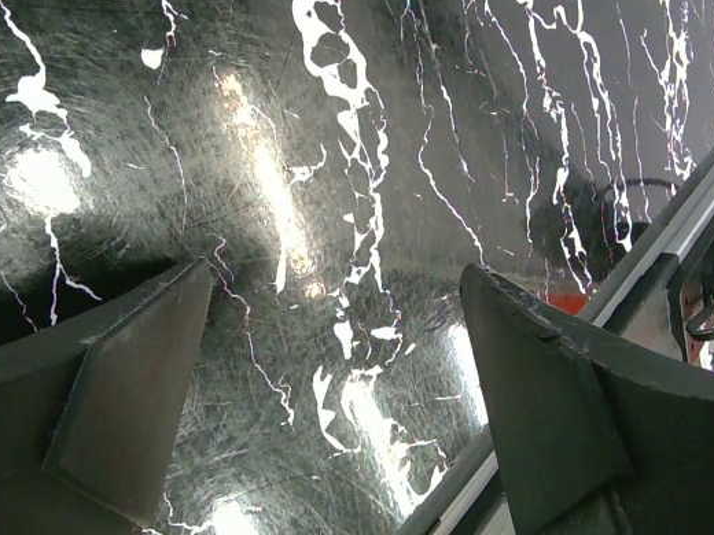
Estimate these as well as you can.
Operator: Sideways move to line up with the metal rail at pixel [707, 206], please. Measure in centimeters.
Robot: The left-right offset of the metal rail at pixel [707, 206] with respect to the end effector is 30.6 centimeters right.
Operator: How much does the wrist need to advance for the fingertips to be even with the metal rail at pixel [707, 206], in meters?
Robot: Looking down the gripper's axis, the fingertips are behind the metal rail at pixel [707, 206] by 0.207 meters.
